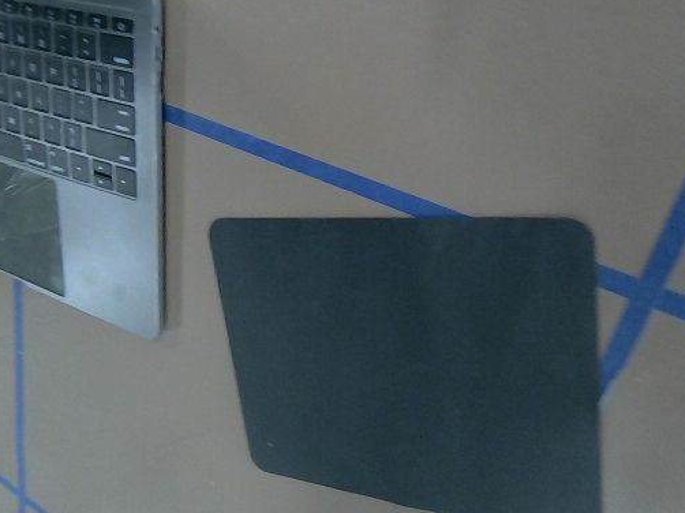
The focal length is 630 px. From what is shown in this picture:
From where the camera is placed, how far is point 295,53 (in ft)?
0.97

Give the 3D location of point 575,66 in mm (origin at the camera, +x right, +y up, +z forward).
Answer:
(88, 72, 235)

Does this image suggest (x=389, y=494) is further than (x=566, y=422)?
Yes

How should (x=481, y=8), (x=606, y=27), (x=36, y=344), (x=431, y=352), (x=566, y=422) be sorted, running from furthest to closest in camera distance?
(x=36, y=344), (x=431, y=352), (x=566, y=422), (x=481, y=8), (x=606, y=27)

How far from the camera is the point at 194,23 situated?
0.32 m

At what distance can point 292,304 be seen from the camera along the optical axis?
1.132ft

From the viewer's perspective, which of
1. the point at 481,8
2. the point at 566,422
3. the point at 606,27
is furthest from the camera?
the point at 566,422

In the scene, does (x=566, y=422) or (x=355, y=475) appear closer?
(x=566, y=422)

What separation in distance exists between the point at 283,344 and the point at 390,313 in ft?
0.25

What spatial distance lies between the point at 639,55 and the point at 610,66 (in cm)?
1.0

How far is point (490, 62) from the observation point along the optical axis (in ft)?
0.82

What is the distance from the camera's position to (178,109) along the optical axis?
343 millimetres

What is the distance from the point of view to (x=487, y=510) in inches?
12.69

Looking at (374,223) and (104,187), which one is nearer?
(374,223)

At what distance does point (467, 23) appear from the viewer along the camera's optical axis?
250 millimetres

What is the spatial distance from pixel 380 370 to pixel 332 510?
0.11 meters

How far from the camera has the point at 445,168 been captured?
27.5cm

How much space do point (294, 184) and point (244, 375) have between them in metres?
0.13

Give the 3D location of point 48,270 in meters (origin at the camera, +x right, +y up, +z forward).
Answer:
(-0.201, -0.010, 0.435)

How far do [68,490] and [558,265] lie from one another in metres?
0.46

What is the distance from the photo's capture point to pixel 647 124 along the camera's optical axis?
0.750 feet

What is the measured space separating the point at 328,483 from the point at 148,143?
0.22m

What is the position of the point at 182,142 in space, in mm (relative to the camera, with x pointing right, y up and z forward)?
(-89, 63, 349)
